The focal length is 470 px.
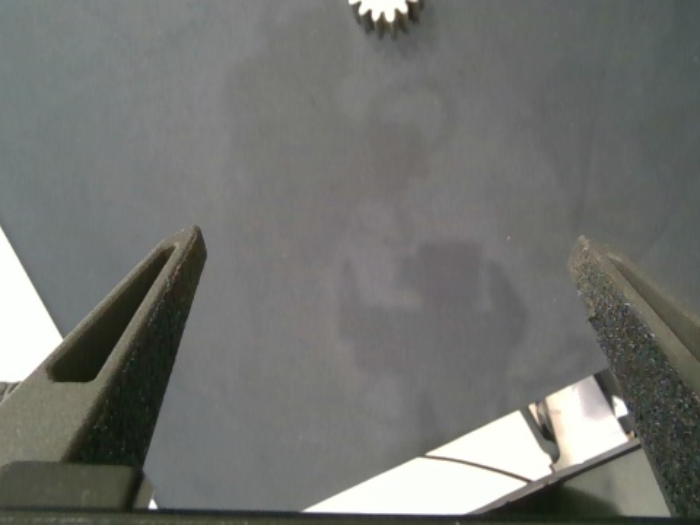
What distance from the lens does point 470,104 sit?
33.5cm

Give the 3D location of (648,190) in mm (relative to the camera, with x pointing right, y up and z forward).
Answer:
(205, 50, 323)

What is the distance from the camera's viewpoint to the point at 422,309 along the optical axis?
351 mm

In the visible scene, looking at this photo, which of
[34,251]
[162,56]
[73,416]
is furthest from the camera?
[34,251]

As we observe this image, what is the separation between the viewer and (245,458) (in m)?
0.378

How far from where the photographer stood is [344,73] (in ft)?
1.132

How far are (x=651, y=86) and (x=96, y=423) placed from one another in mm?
375

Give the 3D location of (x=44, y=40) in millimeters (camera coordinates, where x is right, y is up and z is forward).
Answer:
(-245, 178, 374)

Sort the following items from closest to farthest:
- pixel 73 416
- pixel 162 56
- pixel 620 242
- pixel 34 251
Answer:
1. pixel 73 416
2. pixel 620 242
3. pixel 162 56
4. pixel 34 251

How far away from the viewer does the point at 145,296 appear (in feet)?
0.319

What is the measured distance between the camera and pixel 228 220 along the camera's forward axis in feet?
1.200

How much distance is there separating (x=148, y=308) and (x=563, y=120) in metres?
0.319

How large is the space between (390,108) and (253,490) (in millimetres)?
316

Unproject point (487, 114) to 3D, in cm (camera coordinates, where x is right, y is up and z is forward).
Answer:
(9.7, 10.5, 33.3)

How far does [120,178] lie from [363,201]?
195 millimetres

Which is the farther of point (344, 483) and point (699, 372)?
point (344, 483)

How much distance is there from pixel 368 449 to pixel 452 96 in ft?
0.886

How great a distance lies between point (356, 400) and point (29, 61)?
37.6cm

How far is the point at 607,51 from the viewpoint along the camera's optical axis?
320mm

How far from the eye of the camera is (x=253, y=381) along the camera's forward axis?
0.373 m

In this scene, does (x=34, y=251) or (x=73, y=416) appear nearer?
(x=73, y=416)

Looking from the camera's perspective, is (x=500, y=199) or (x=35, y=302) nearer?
(x=500, y=199)

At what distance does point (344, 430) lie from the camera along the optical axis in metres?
0.366
